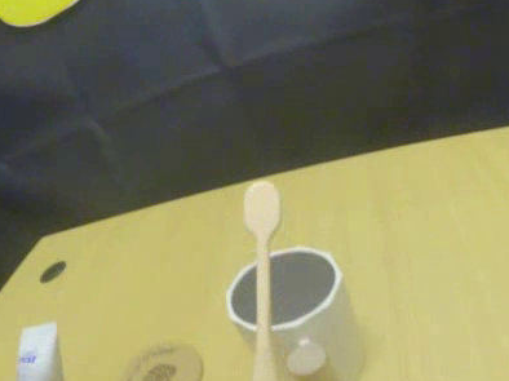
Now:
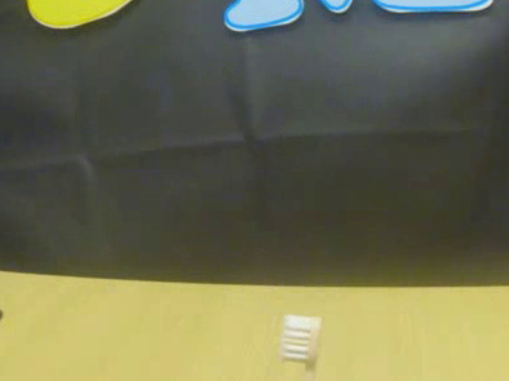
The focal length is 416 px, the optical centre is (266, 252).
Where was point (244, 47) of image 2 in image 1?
[198, 0]
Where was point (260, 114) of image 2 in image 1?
[226, 49]
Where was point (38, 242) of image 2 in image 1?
[72, 203]
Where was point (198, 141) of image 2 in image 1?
[183, 82]
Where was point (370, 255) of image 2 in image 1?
[349, 140]
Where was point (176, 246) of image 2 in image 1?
[191, 171]
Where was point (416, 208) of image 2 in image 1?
[375, 94]
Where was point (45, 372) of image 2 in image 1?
[119, 286]
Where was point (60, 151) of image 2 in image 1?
[68, 122]
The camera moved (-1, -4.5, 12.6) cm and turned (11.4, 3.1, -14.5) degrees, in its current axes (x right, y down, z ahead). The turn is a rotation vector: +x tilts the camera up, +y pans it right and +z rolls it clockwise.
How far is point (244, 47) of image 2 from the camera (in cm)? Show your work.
Match in image 1: (198, 0)
Lens distortion: too large to triangulate
Estimated depth ≈ 49.8 cm
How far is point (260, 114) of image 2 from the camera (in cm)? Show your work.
Match in image 1: (226, 49)
Lens distortion: too large to triangulate
Estimated depth ≈ 53.4 cm
